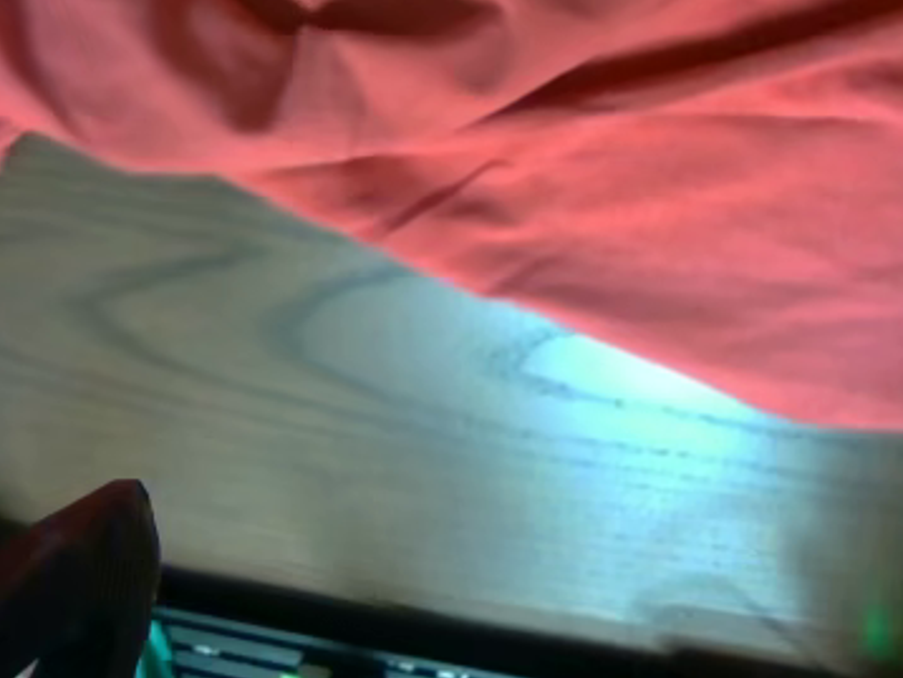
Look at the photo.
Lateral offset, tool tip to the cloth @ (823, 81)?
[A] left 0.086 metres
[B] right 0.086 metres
[B]
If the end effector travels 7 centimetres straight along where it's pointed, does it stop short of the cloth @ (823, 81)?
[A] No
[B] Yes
[B]
